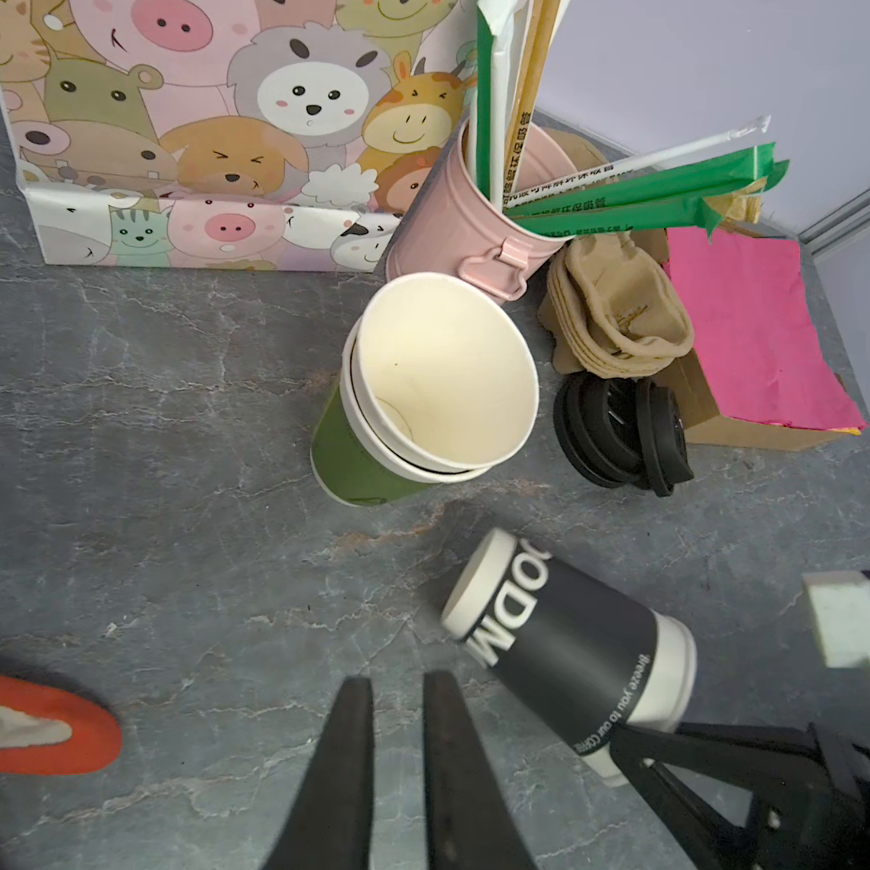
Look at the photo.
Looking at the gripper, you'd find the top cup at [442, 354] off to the right in this shot.
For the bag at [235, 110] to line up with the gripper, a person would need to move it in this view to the right.
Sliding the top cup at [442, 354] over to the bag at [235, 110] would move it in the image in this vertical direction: up.
